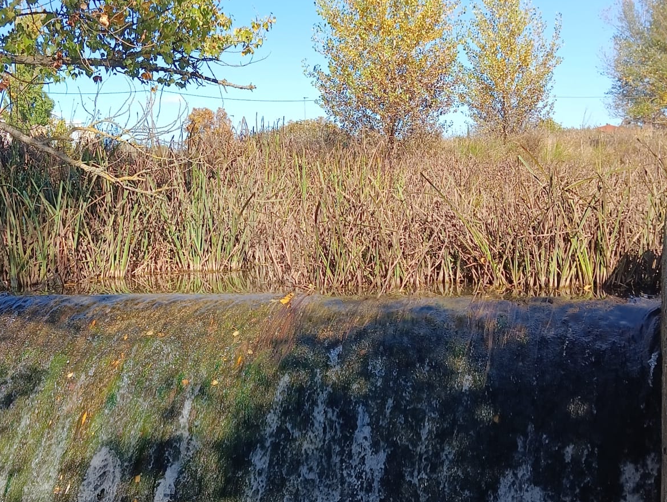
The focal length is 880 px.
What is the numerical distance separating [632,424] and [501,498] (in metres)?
0.63

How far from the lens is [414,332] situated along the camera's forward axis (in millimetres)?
4459

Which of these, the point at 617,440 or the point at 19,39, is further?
the point at 19,39

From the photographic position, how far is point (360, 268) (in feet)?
21.9

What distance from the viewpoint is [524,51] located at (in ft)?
87.7

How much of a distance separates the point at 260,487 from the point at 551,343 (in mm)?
1515

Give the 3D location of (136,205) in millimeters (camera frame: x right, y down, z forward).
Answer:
(-1786, -411, 7847)

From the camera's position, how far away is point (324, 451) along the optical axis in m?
4.07

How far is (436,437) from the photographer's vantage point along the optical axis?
157 inches

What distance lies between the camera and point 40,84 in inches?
212

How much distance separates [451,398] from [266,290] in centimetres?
273

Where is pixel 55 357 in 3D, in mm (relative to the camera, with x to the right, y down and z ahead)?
(-1550, 595, 4792)

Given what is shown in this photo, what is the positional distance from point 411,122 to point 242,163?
13.5 m

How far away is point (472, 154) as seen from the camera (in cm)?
1066

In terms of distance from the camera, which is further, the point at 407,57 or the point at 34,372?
the point at 407,57

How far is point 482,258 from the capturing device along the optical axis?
20.7 ft

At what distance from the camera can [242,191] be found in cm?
757

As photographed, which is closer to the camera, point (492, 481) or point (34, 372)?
point (492, 481)

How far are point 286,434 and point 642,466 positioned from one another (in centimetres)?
154

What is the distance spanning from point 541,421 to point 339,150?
5005mm

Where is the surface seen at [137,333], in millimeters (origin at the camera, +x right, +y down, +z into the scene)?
(-1093, 464, 4832)

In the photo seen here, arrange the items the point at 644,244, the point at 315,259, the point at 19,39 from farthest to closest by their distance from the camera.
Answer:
the point at 315,259 → the point at 644,244 → the point at 19,39

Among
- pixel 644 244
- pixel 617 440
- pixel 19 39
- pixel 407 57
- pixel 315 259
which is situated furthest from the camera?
pixel 407 57
